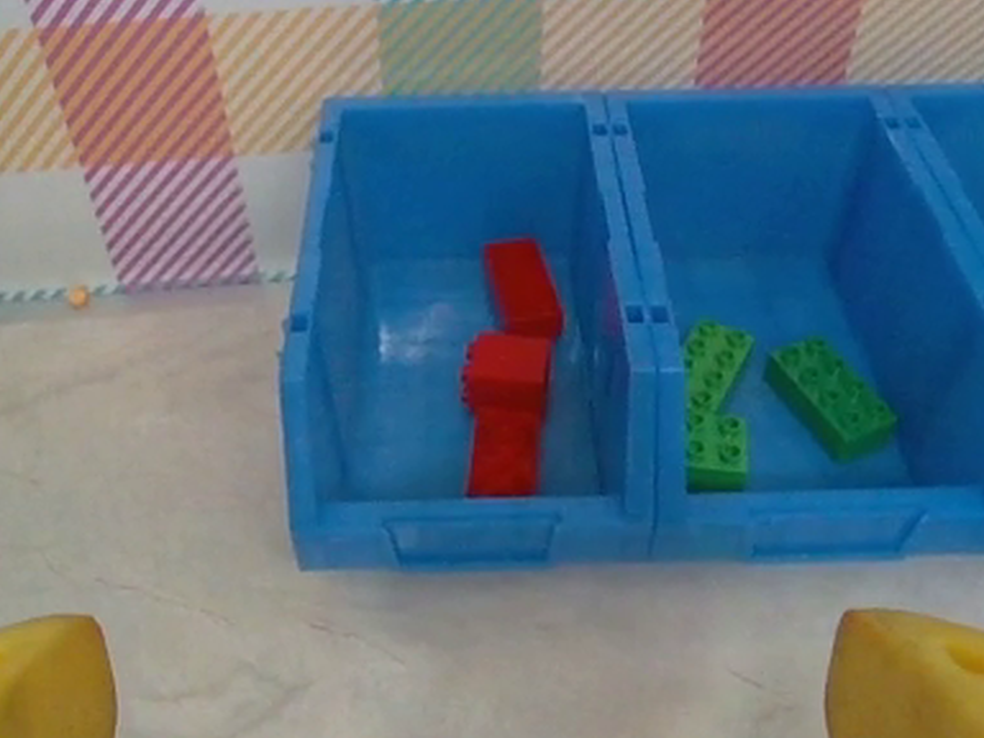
How far are you from the green brick @ (852,424)? Measure from the fingertips. Answer in cm. No need to be exact.
44 cm.
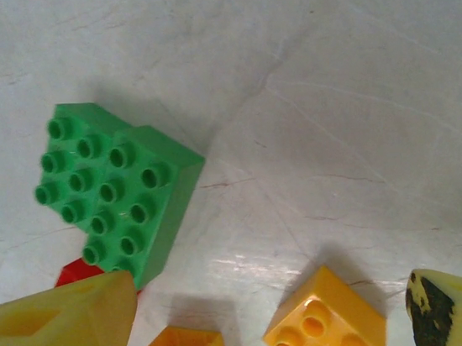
How far are you from the green brick @ (81,128)? Measure from the fingertips. Answer in cm. No need to be exact.
10 cm.
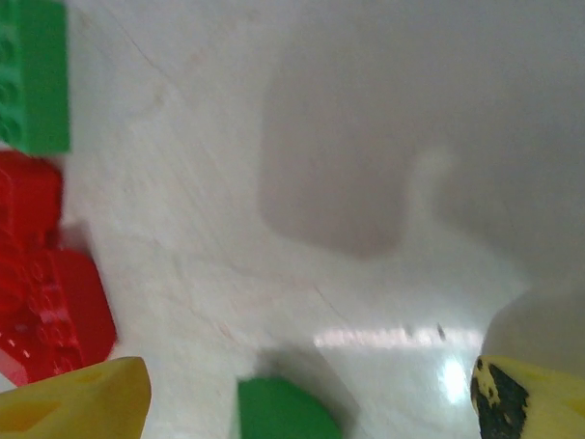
How far are you from the small green studded plastic brick @ (283,426)? Measure from the fingertips. Answer in cm. No need to be exact.
4 cm.
